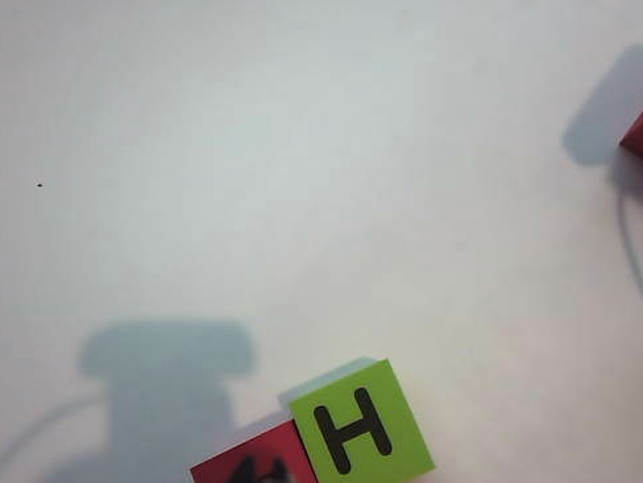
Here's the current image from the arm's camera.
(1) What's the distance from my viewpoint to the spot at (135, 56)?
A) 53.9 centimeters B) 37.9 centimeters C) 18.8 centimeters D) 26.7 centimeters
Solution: B
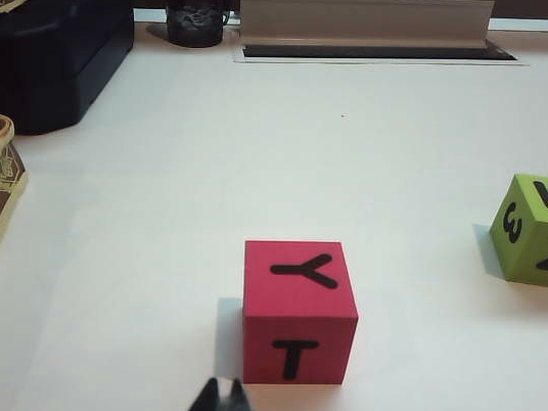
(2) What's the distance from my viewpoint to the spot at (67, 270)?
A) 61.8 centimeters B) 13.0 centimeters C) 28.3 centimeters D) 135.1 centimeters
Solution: C
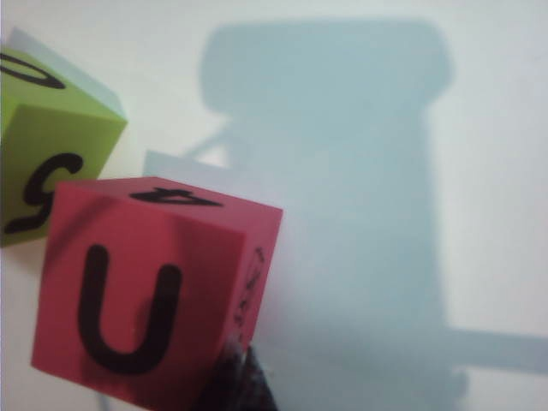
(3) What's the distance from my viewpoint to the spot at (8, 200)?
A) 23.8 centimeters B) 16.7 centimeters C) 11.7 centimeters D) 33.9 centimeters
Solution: C
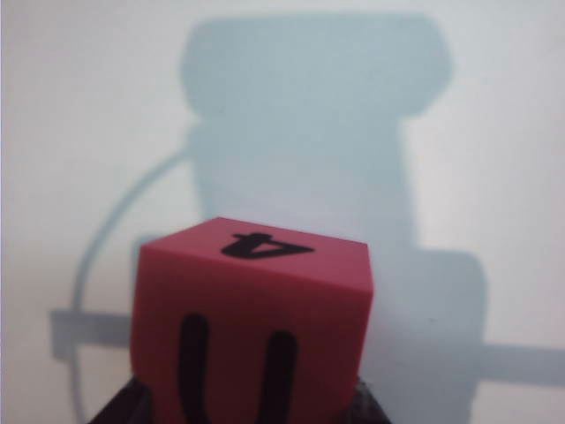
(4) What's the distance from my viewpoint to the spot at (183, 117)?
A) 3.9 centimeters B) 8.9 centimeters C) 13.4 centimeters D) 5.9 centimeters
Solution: C
